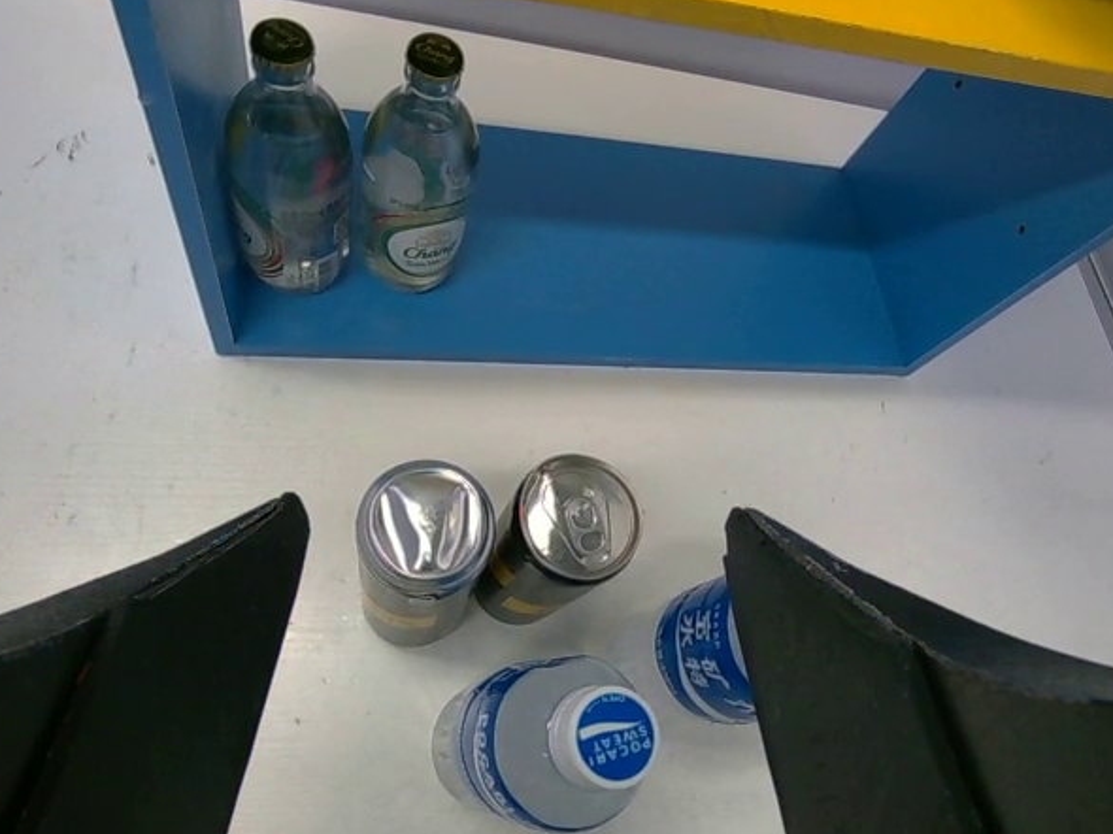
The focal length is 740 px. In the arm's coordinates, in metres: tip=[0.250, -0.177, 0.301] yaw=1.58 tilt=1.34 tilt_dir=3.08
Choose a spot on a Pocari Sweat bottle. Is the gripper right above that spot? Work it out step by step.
Pocari Sweat bottle: at (548, 744)
Going straight down, the gripper lands at: (380, 684)
Error right in the image ~ 0.041 m
Error up in the image ~ -0.036 m
Image right, in the arm's axes = (cos(yaw), sin(yaw)) = (cos(1.58), sin(1.58)) = (-0.009, 1.000)
Image up, in the arm's axes = (-sin(yaw), cos(yaw)) = (-1.000, -0.009)
Move = error right * image right + error up * image up = 0.041 * (-0.009, 1.000) + (-0.036) * (-1.000, -0.009) = (0.036, 0.041) m
New position = tip + move = (0.250, -0.177) + (0.036, 0.041) = (0.286, -0.136) m
Distance to move = sqrt(0.036**2 + 0.041**2) = 0.055 m
Lined up (within 0.02 m)? 0.055 >= 0.02, so no
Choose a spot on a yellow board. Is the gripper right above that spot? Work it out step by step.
Yellow board: at (1070, 33)
Going straight down, the gripper lands at: (380, 684)
Error right in the image ~ 0.243 m
Error up in the image ~ 0.249 m
Image right, in the arm's axes = (cos(yaw), sin(yaw)) = (cos(1.58), sin(1.58)) = (-0.009, 1.000)
Image up, in the arm's axes = (-sin(yaw), cos(yaw)) = (-1.000, -0.009)
Move = error right * image right + error up * image up = 0.243 * (-0.009, 1.000) + 0.249 * (-1.000, -0.009) = (-0.251, 0.241) m
New position = tip + move = (0.250, -0.177) + (-0.251, 0.241) = (-0.001, 0.064) m
Distance to move = sqrt((-0.251)**2 + 0.241**2) = 0.348 m
Lined up (within 0.02 m)? 0.348 >= 0.02, so no
